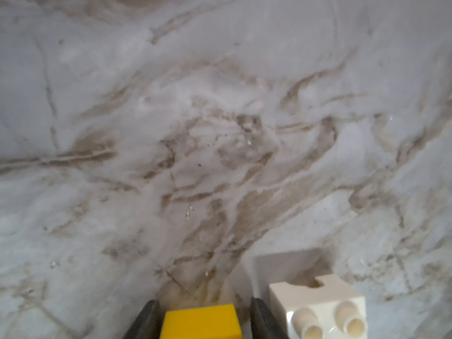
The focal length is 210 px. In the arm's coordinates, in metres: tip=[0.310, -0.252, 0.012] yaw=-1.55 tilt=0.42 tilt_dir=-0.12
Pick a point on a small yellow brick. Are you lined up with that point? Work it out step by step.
Small yellow brick: at (201, 327)
Where the gripper would land: (206, 310)
Offset right in the picture ≈ -0.003 m
Offset up in the picture ≈ 0.000 m
Picture right, in the arm's axes = (cos(yaw), sin(yaw)) = (cos(-1.55), sin(-1.55)) = (0.021, -1.000)
Picture up, in the arm's axes = (-sin(yaw), cos(yaw)) = (1.000, 0.021)
Move = offset right * picture right + offset up * picture up = -0.003 * (0.021, -1.000) + 0.000 * (1.000, 0.021) = (0.000, 0.003) m
Goal = tip + move = (0.310, -0.252) + (0.000, 0.003) = (0.310, -0.249) m
Length of the move = sqrt(0.000^2 + 0.003^2) = 0.003 m
Lined up (within 0.02 m)? 0.003 < 0.02, so yes
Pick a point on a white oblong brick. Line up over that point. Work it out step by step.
White oblong brick: at (327, 314)
Where the gripper would land: (206, 310)
Offset right in the picture ≈ 0.048 m
Offset up in the picture ≈ 0.005 m
Picture right, in the arm's axes = (cos(yaw), sin(yaw)) = (cos(-1.55), sin(-1.55)) = (0.021, -1.000)
Picture up, in the arm's axes = (-sin(yaw), cos(yaw)) = (1.000, 0.021)
Move = offset right * picture right + offset up * picture up = 0.048 * (0.021, -1.000) + 0.005 * (1.000, 0.021) = (0.006, -0.048) m
Goal = tip + move = (0.310, -0.252) + (0.006, -0.048) = (0.316, -0.300) m
Length of the move = sqrt(0.006^2 + (-0.048)^2) = 0.048 m
Lined up to begin with (within 0.02 m)? 0.048 >= 0.02, so no
